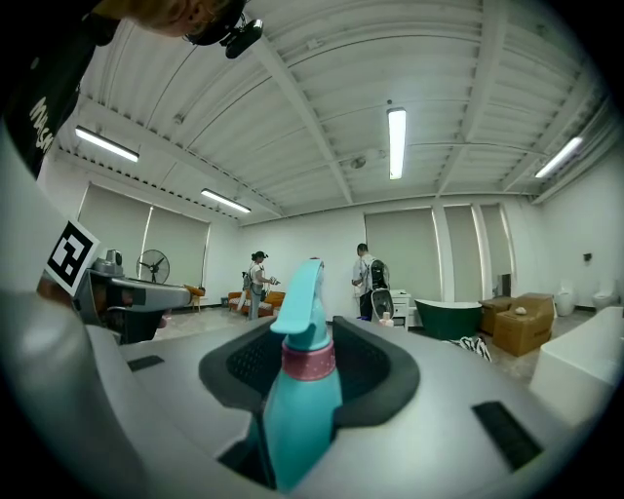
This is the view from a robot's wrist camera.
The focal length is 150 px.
<question>Judge whether the surface at (297, 257) lies more than 30 feet away from the camera. Answer yes or no.</question>
<answer>no</answer>
<question>How far away does the surface at (306, 252) sit from the point where this was shot, in feet? No need to be exact. Digits only.</question>
<answer>12</answer>
<question>Along the viewing direction, how far away is the surface at (422, 200), in feet? No need to be exact. Digits only.</question>
<answer>9</answer>
<question>How far back from the lens is the surface at (226, 169), in feet? No need to be exact. Digits only.</question>
<answer>7</answer>
<question>Could you estimate how far the surface at (250, 132) is from the camera, in feet? No need to be exact. Digits only.</question>
<answer>5</answer>
<question>Tell me: the surface at (351, 119) or the surface at (200, 324), which is nearer the camera?</question>
<answer>surface at (351, 119)</answer>
<question>What's the 3D distance the surface at (226, 169) to the surface at (422, 200), in feet? No need to be exact. Digits only.</question>
<answer>13</answer>
